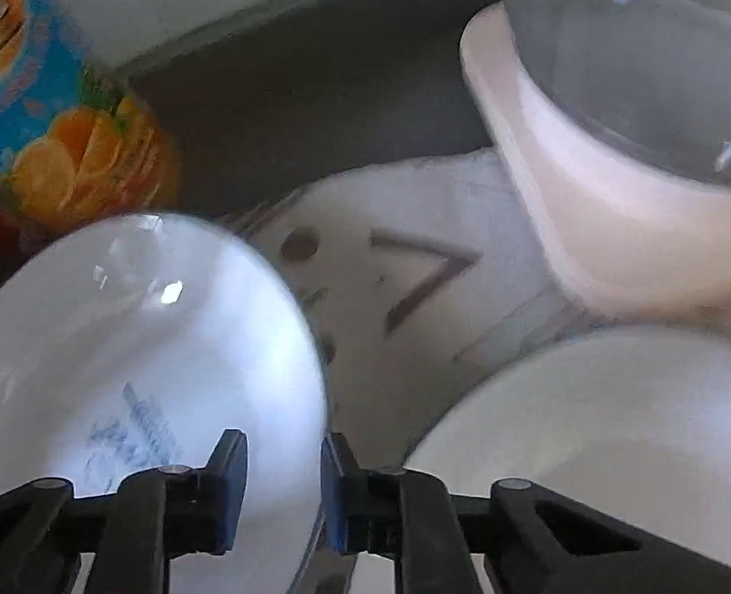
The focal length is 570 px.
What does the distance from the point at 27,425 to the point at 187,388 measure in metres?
0.089

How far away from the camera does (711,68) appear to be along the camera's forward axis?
0.116 meters

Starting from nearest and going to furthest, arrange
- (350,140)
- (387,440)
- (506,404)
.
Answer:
(506,404) → (387,440) → (350,140)

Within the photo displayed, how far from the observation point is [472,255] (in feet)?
0.697

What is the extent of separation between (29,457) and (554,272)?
0.241 metres

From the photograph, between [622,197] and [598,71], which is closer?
[598,71]

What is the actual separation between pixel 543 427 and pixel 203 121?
0.218 metres

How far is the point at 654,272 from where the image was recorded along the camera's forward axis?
17.4 cm

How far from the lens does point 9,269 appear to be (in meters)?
0.275

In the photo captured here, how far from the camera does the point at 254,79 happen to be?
0.271 m

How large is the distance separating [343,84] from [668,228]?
0.540ft

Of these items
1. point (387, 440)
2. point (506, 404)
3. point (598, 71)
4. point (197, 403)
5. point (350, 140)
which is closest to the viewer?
point (598, 71)

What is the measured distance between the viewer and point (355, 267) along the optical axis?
0.222 m

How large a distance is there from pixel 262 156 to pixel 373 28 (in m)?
0.085

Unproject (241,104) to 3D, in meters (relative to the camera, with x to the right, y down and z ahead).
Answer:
(-0.061, -0.098, 0.275)

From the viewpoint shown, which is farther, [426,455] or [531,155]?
[531,155]

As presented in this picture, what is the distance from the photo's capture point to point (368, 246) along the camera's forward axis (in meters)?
0.224

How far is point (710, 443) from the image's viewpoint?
0.162 metres

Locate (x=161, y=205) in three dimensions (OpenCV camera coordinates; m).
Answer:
(-0.097, -0.045, 0.261)

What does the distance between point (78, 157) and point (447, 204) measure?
0.502 feet

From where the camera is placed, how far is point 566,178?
194 millimetres

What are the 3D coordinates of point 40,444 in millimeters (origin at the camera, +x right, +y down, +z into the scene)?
(-150, 70, 231)

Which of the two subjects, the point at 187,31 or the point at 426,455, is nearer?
the point at 426,455
